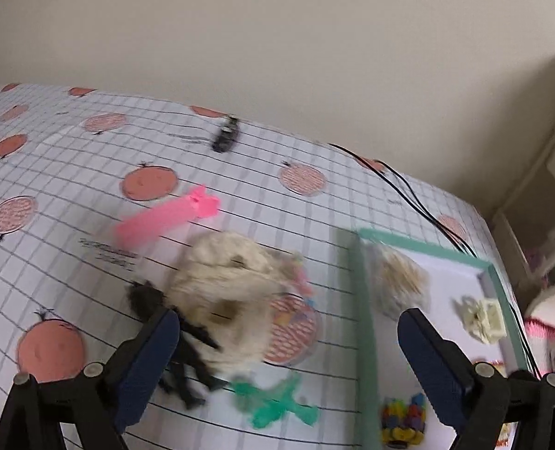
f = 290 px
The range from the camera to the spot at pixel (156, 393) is 165 millimeters.
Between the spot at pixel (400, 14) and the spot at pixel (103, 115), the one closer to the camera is the spot at pixel (400, 14).
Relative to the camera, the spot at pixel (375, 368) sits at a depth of 188 millimeters.
